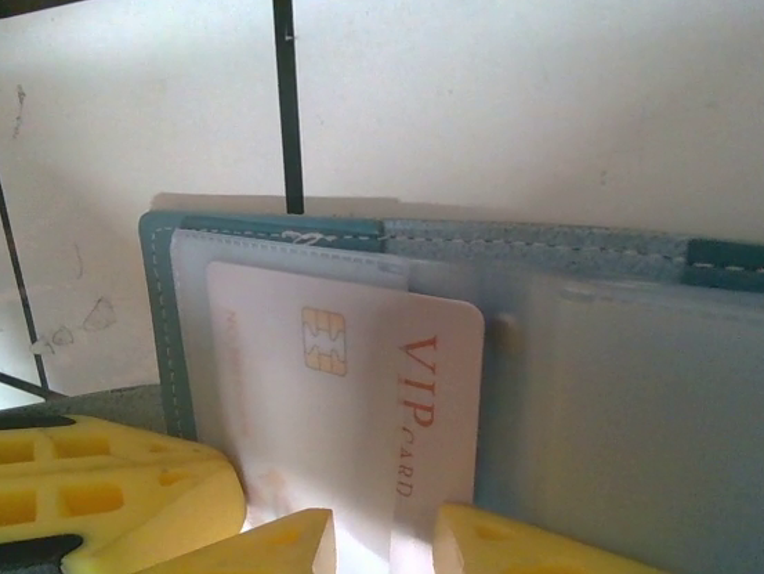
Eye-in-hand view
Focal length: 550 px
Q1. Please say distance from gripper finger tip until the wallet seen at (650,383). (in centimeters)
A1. The gap between the jaw tips and the wallet seen at (650,383) is about 4.9 cm.

